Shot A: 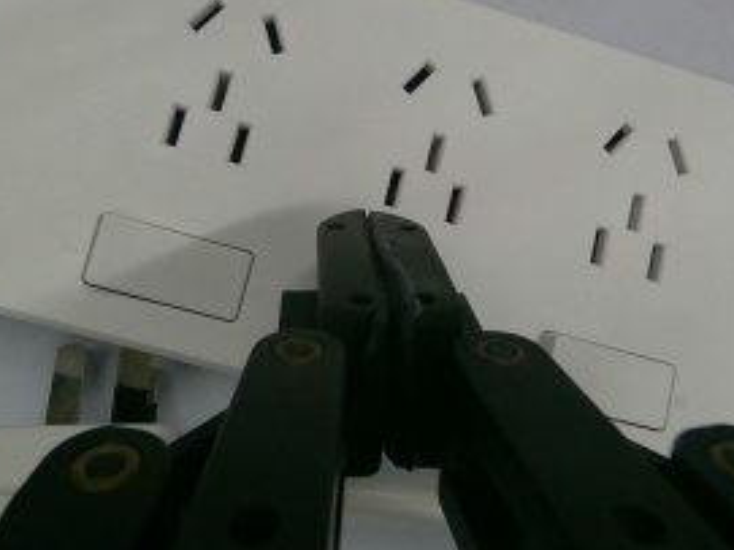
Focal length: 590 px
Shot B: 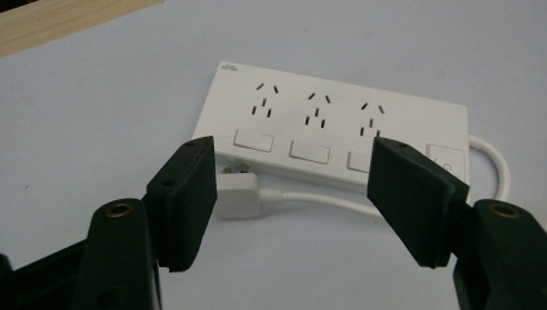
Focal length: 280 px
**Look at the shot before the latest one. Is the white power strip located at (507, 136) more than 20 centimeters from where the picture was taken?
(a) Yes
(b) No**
b

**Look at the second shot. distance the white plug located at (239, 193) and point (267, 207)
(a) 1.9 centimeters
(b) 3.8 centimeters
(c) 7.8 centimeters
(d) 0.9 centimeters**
b

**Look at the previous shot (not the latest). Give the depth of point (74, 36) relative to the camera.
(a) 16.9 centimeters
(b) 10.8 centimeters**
b

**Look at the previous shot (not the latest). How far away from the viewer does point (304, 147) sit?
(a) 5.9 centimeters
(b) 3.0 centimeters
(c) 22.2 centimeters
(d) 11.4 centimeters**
d

